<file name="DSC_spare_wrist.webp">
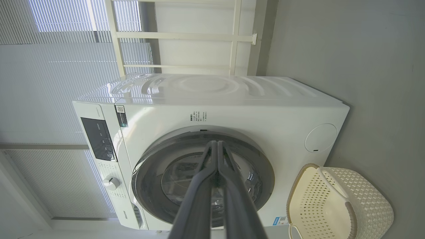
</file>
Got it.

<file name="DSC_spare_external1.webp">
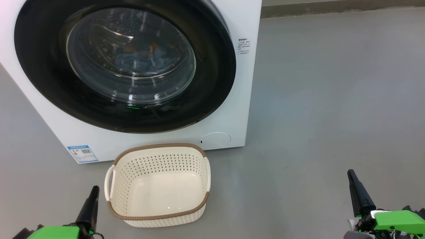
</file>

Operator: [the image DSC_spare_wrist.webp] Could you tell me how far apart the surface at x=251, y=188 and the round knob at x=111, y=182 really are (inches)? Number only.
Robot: 18.3
